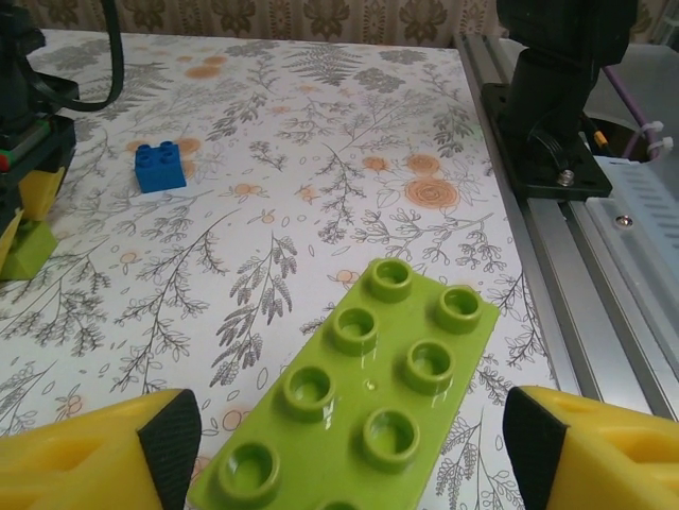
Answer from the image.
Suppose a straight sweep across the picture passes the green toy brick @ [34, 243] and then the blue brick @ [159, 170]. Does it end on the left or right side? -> right
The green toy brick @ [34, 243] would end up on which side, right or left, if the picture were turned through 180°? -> right
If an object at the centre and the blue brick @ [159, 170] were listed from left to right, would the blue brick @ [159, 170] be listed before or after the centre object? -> before
